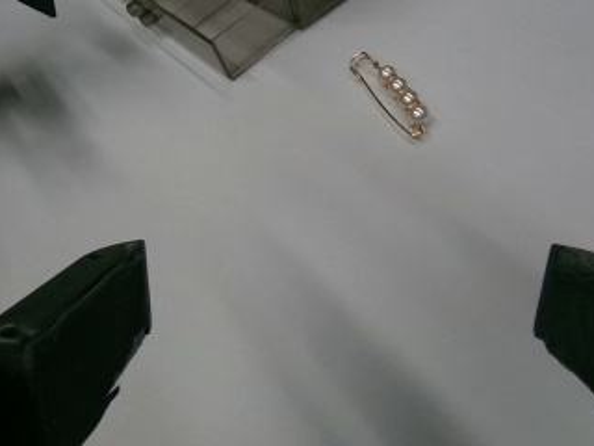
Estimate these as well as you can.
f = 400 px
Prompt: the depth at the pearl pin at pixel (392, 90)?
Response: 0.233 meters

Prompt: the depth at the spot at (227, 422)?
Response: 0.163 meters

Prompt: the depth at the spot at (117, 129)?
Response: 0.280 meters

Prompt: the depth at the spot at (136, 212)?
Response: 0.235 meters

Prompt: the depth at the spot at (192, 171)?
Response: 0.241 meters

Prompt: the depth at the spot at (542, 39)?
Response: 0.227 meters

